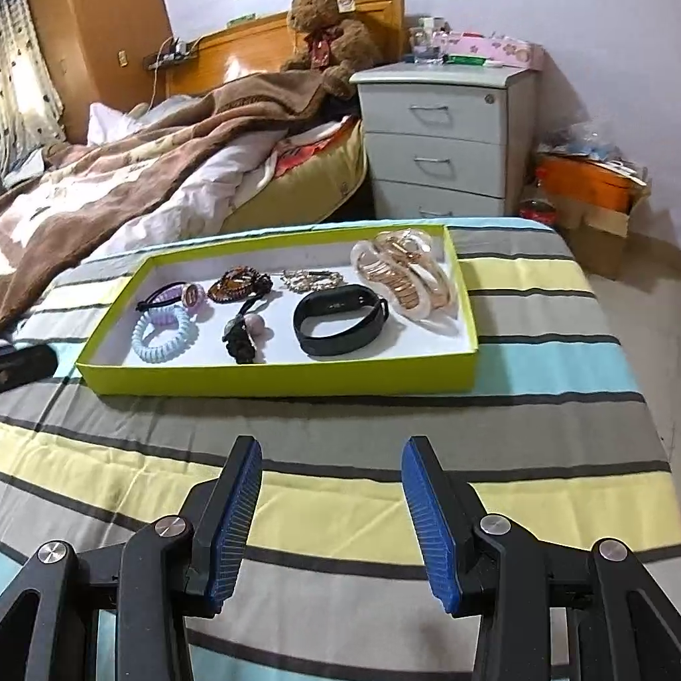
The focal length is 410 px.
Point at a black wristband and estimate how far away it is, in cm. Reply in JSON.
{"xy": [351, 297], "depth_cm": 28.9}
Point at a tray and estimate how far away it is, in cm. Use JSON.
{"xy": [370, 369], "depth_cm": 22.4}
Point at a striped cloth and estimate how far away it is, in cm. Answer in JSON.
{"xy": [333, 656], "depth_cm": 14.0}
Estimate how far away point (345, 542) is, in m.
0.18
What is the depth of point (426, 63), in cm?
90.6
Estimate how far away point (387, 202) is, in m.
1.09
